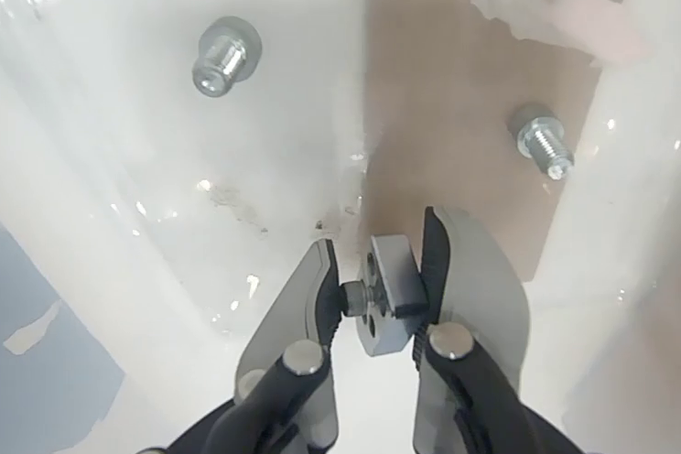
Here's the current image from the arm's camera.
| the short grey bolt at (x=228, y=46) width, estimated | 13 mm |
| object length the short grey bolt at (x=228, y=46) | 19 mm |
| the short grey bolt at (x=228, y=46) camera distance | 96 mm |
